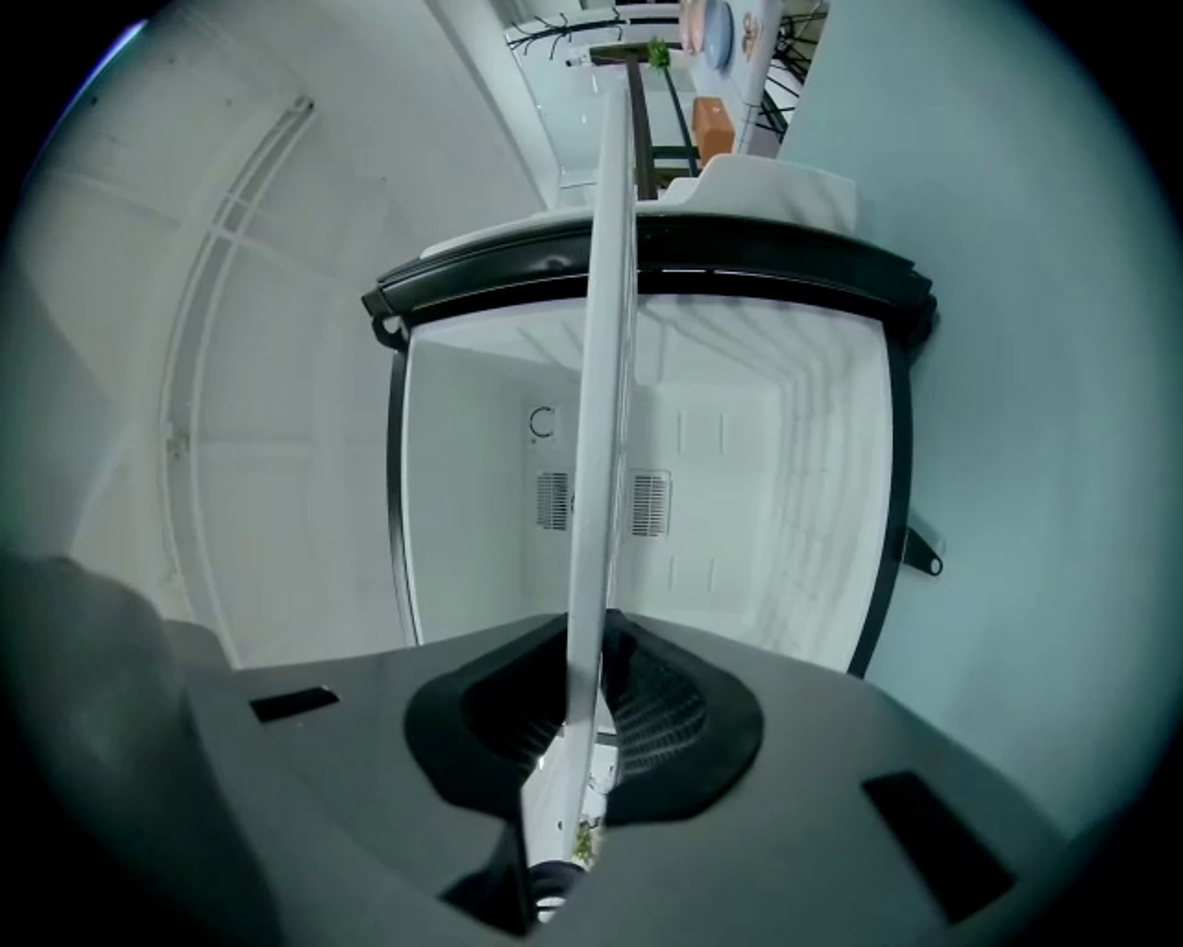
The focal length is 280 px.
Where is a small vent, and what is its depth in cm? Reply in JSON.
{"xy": [642, 504], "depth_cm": 38.0}
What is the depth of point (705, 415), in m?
0.358
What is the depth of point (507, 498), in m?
0.374
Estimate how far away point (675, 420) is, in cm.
36.6
